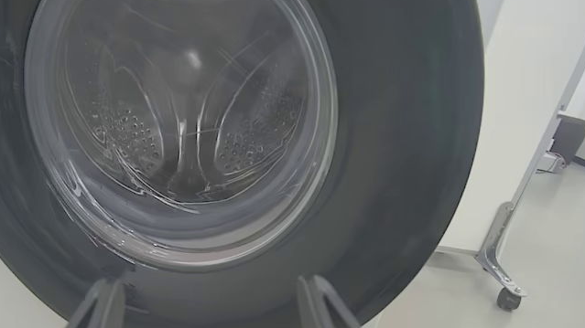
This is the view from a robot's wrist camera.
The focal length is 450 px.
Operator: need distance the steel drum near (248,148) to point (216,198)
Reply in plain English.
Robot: The segment joining the steel drum near (248,148) and point (216,198) has a length of 2.8 in.
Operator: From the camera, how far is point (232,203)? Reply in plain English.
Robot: The z-distance from the camera to point (232,203) is 21.1 in.
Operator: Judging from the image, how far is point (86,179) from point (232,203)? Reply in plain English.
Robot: A string stretched from point (86,179) to point (232,203) would measure 6.9 in.
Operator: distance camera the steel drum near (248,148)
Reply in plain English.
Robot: The steel drum near (248,148) sits 20.9 in from the camera.
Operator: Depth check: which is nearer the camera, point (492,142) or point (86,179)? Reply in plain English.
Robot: Of point (492,142) and point (86,179), the one in front from the camera's view is point (86,179).
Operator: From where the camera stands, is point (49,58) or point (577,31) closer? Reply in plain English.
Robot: Of point (49,58) and point (577,31), the one in front from the camera's view is point (49,58).
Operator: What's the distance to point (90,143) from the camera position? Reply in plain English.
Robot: Seen from the camera, point (90,143) lies at a depth of 19.7 in.
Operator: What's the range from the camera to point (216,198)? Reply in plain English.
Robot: Point (216,198) sits 21.3 in from the camera.
